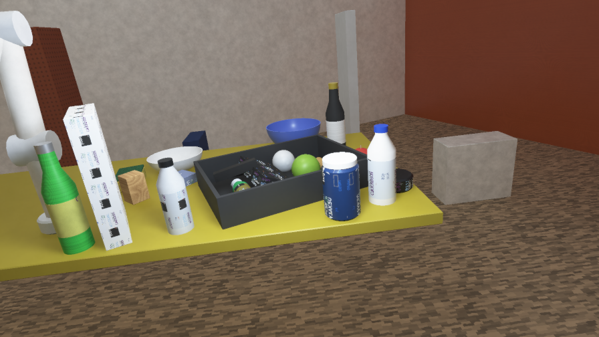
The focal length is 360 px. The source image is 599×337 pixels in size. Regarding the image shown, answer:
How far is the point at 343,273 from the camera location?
6.076 ft

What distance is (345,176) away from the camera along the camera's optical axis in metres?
0.718

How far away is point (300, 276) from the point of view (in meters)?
1.865

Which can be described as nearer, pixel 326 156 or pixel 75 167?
pixel 326 156

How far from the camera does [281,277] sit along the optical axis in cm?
186.9

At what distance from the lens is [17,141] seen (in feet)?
2.529

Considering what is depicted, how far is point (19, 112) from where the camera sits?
76.4 cm

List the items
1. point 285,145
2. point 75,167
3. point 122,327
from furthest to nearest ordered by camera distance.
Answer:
point 122,327, point 75,167, point 285,145

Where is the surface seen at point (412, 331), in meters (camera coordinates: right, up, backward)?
(0.464, -0.666, -1.462)

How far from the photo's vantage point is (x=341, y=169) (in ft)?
2.352

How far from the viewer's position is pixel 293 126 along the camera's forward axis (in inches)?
54.01

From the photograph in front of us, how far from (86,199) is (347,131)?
2.148m

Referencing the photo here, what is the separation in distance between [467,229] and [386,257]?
57.0 centimetres

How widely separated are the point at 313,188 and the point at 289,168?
0.681ft

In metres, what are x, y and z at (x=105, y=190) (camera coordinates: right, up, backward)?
(-0.384, -0.044, -0.708)

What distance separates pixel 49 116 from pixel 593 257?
2.974 m

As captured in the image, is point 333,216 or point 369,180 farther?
point 369,180
